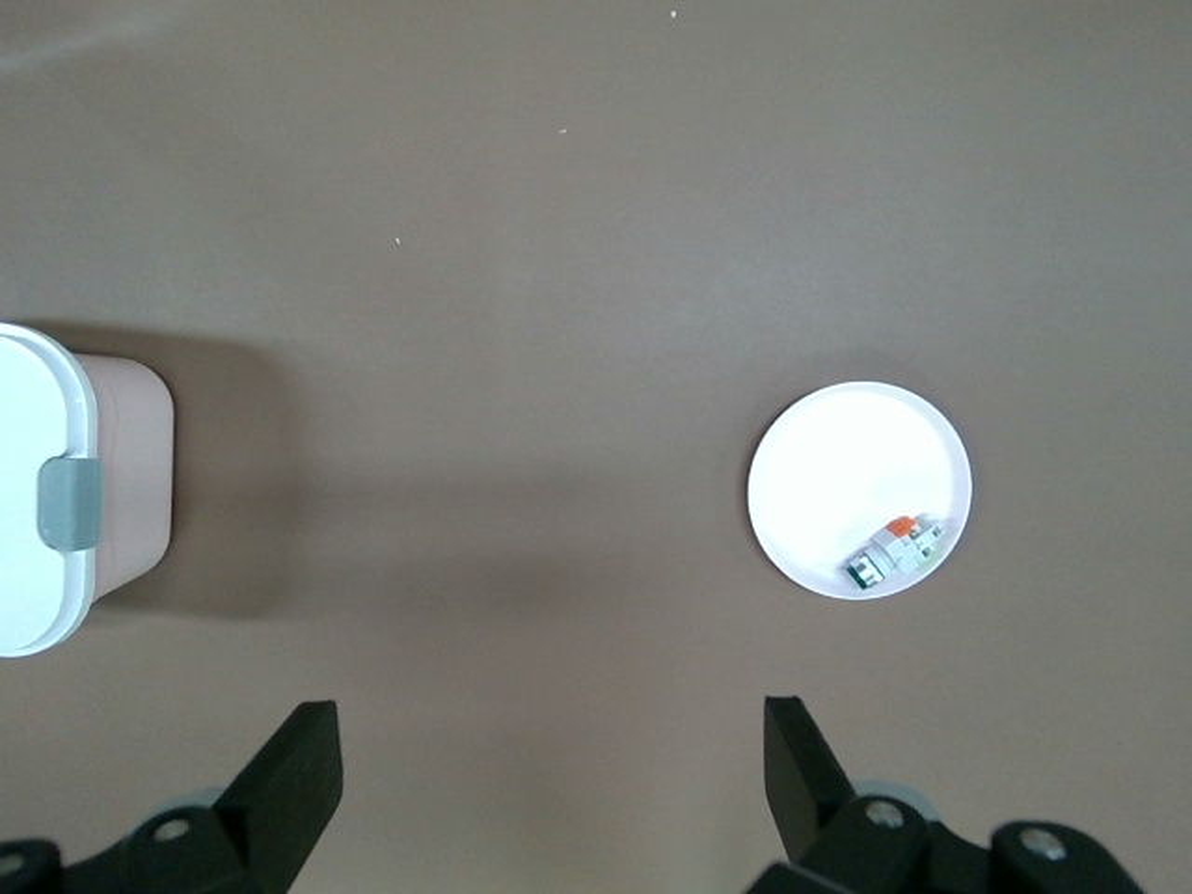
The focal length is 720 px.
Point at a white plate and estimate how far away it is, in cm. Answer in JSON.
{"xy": [863, 455], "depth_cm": 60.8}
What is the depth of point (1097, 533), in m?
0.61
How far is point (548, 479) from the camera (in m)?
0.63
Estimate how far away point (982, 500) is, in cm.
61.2
